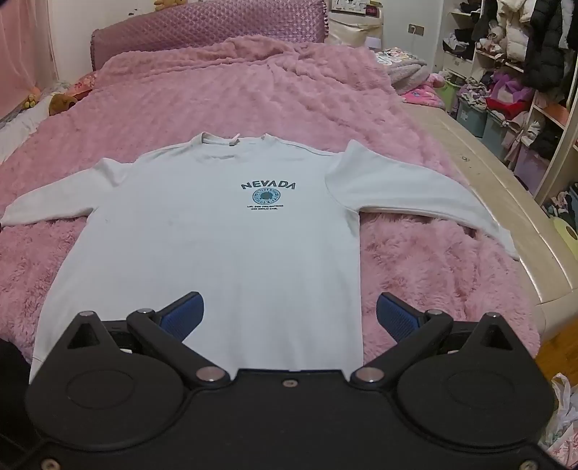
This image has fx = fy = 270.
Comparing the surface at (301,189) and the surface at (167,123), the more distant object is the surface at (167,123).
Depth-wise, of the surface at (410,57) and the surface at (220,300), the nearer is the surface at (220,300).
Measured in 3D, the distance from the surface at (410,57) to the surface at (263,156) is one hundred ten centimetres.
